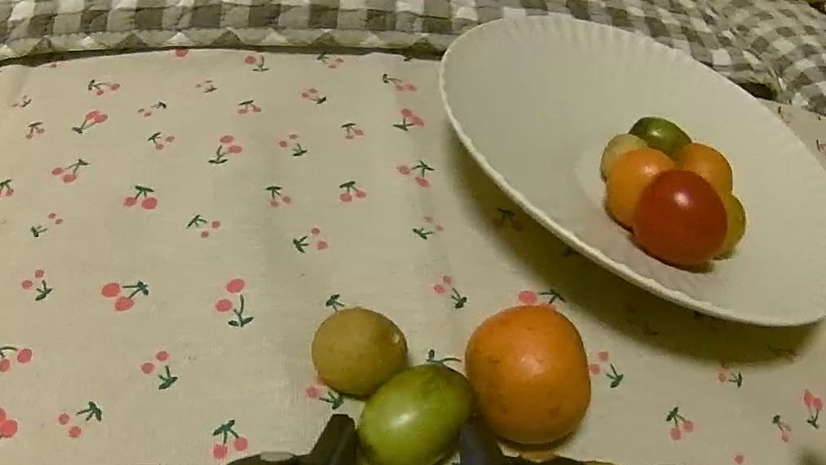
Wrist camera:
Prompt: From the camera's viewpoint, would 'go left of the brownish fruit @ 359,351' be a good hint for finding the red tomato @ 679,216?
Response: no

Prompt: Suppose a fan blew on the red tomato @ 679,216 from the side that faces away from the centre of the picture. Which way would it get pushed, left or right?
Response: left

